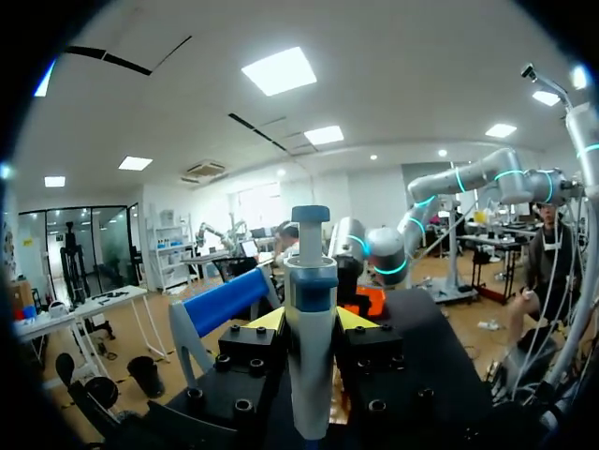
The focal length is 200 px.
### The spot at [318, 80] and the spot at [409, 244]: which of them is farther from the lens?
The spot at [318, 80].

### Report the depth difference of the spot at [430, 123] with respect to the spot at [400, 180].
About -8.1 ft.

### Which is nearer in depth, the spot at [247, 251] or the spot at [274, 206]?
The spot at [247, 251].

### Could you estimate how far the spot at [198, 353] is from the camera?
About 0.8 ft.

